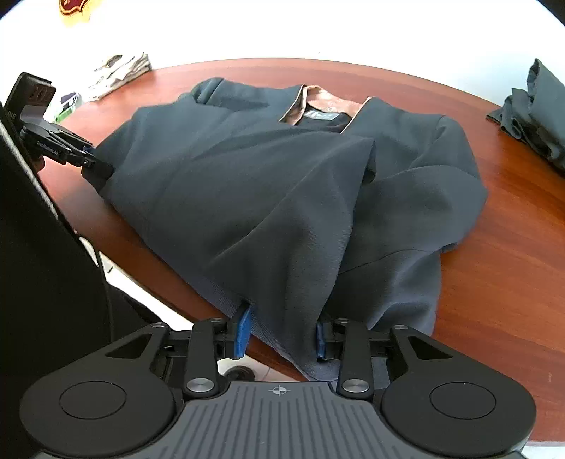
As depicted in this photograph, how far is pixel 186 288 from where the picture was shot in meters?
0.213

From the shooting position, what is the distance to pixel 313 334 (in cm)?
10.7

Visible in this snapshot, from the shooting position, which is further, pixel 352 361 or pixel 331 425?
pixel 352 361

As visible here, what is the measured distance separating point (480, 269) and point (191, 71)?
2.876ft

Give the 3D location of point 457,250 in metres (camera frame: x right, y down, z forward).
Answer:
(0.168, 0.002, 0.206)

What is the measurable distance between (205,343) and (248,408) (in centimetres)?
3.3

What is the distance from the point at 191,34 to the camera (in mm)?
634

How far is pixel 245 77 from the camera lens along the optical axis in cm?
53.1

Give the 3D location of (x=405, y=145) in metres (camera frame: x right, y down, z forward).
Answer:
(0.118, -0.096, 0.210)

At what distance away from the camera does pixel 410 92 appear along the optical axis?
0.414m

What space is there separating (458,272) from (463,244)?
3.4 centimetres

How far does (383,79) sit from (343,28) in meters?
0.183

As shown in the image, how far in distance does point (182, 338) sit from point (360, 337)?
2.42 inches

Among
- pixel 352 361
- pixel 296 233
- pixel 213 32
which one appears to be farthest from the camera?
pixel 213 32

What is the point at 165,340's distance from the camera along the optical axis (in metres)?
0.077

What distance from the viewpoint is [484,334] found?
0.157 m

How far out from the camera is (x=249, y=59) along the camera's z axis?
0.642m

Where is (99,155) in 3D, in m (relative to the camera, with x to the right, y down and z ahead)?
(-0.240, -0.124, 0.271)

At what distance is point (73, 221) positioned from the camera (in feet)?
0.970

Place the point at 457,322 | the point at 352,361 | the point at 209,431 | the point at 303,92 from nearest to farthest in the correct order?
1. the point at 209,431
2. the point at 352,361
3. the point at 457,322
4. the point at 303,92

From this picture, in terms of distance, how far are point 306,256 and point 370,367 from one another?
0.193 ft

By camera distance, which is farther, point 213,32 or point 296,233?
point 213,32
